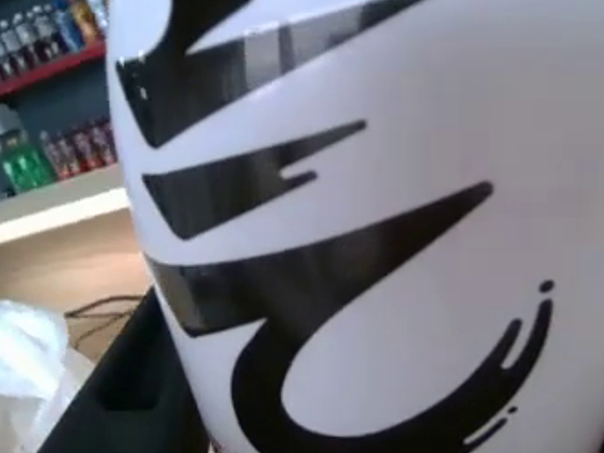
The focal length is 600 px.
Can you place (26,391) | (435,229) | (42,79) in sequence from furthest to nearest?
(42,79) > (26,391) > (435,229)

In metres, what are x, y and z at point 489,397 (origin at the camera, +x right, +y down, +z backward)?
(0.021, 0.019, -0.066)

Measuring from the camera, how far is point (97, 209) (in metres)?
0.566

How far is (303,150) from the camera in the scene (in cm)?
5.6

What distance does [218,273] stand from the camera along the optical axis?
0.213 feet

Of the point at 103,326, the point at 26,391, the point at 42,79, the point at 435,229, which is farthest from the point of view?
the point at 42,79

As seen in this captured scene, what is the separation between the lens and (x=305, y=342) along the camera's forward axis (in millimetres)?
64

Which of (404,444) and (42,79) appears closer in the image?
(404,444)

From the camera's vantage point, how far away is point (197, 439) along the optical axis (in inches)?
3.47

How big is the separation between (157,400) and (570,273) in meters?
0.057

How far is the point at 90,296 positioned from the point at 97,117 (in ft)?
5.601

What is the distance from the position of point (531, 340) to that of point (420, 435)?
1.7cm

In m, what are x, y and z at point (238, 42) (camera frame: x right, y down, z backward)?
(-0.006, -0.016, -0.055)

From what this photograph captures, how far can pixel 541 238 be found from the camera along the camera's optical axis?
58mm

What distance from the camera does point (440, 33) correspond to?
0.165ft

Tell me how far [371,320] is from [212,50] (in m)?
0.031

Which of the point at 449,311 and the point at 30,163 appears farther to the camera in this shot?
the point at 30,163

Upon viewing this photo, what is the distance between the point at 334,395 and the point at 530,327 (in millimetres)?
23

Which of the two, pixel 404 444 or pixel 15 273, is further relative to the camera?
pixel 15 273

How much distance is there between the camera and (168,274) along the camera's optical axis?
0.071 metres

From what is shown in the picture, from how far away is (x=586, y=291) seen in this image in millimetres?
61

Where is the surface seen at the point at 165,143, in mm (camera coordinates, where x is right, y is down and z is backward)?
(-14, -8, -62)

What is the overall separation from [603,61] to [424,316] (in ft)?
0.096
